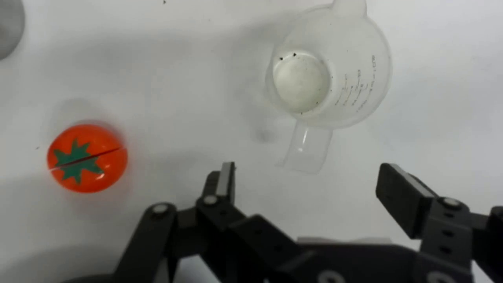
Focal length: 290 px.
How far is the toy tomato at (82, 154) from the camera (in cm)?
24.2
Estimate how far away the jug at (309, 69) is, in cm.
29.5
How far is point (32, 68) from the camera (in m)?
0.274
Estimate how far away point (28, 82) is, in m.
0.275
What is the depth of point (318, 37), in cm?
28.8
